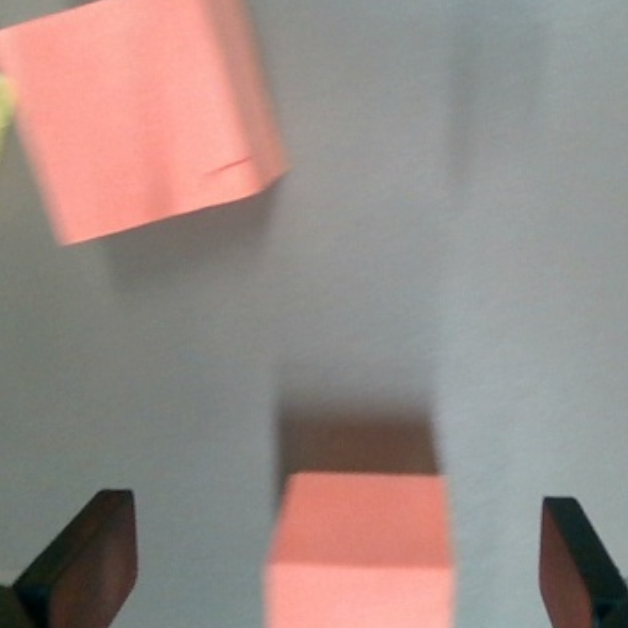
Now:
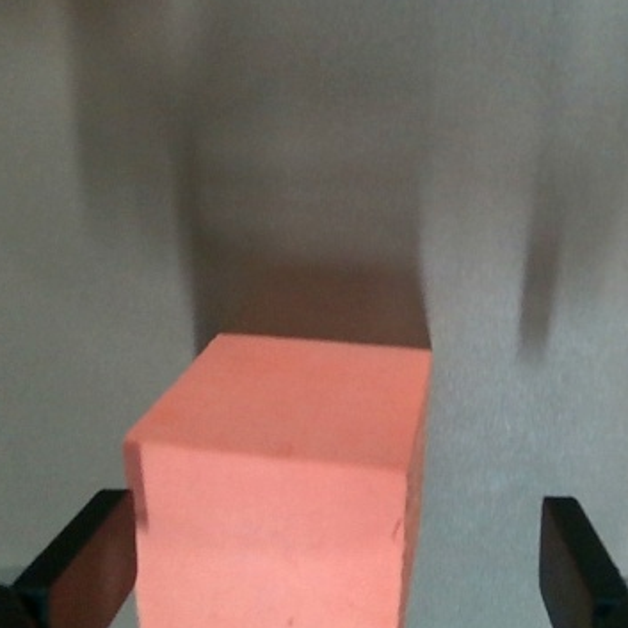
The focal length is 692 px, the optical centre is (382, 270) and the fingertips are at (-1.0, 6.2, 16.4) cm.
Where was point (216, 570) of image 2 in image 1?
out of view
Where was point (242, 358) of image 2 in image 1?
[321, 491]
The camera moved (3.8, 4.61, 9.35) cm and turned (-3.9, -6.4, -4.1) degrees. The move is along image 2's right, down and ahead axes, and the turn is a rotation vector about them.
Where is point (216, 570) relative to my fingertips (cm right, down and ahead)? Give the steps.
Same point in image 1: out of view, so can't triangulate
Depth ≈ 15.0 cm
Right of the camera = (x - centre x) * depth / focal length = (216 - 382) * 15.0 / 692 = -3.6 cm
Down from the camera = (y - centre y) * depth / focal length = (570 - 270) * 15.0 / 692 = 6.5 cm
From the fingertips = (right, down, depth) - fingertips = (-3.6, 6.5, 15.0) - (-1.0, 6.2, 16.4) = (-2.6, 0.3, -1.4) cm
Would the fingertips close on that exact spot? maybe
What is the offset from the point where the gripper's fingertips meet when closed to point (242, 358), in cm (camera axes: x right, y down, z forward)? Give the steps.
Same point in image 1: (321, 491)
Lens distortion: small
Corrected for the turn = (321, 491) rotated by (3.9, 6.4, 4.1) degrees = (385, 437)
Parallax in x = 385 - 242 = 143 px
Pixels from centre = 385 - 382 = 3 px
Depth = (focal length * move right - pixels from centre * move ahead) / parallax = (692 * 3.8 - 3 * 9.35) / 143 = (2629.6 - 28.05) / 143 = 2601.55 / 143 = 18.2 cm
Right of the camera = (x - centre x) * depth / focal length = (242 - 382) * 18.2 / 692 = -3.7 cm
Down from the camera = (y - centre y) * depth / focal length = (358 - 270) * 18.2 / 692 = 2.3 cm
From the fingertips = (right, down, depth) - fingertips = (-3.7, 2.3, 18.2) - (-1.0, 6.2, 16.4) = (-2.7, -3.9, 1.8) cm
Would the fingertips close on that exact spot? no
